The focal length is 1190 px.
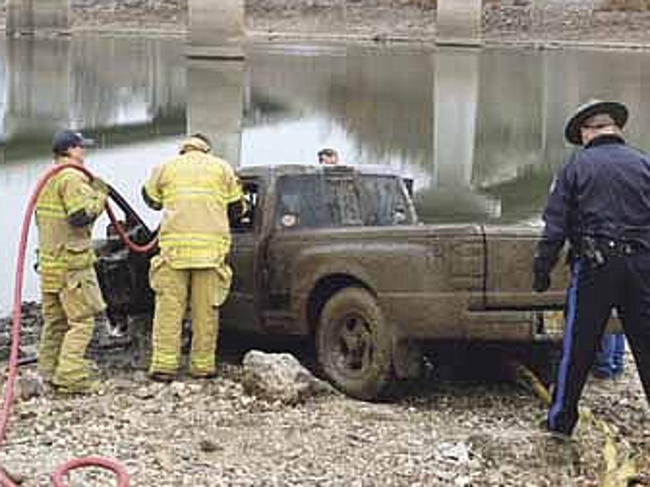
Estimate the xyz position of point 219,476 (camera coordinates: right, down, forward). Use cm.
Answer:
(-54, 119, 611)

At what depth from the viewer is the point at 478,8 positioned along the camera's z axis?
6558cm

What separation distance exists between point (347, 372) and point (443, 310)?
3.21 feet

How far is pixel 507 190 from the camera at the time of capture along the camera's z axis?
20.3 meters

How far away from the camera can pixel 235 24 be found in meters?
50.9

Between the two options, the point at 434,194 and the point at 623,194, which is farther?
the point at 434,194

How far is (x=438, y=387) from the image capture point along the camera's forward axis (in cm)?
853

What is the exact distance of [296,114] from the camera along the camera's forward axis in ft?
101

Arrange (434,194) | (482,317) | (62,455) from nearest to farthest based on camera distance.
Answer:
(62,455) < (482,317) < (434,194)

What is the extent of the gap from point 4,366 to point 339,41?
6613cm

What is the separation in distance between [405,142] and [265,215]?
17212 millimetres

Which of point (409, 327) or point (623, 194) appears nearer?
point (623, 194)

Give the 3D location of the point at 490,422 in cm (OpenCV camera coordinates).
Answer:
(103, 111, 760)

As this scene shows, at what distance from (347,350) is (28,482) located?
9.55 ft

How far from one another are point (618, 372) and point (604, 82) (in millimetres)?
34937

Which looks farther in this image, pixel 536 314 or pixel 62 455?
pixel 536 314

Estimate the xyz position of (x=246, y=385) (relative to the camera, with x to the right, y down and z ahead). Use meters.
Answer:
(-0.51, 0.92, 7.75)

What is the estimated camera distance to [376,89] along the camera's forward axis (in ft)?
125

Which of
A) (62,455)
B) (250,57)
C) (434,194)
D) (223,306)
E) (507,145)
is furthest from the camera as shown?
(250,57)

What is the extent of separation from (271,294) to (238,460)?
7.63 ft

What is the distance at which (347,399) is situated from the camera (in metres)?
7.77

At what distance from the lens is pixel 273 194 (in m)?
8.79

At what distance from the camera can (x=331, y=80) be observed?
4205 cm
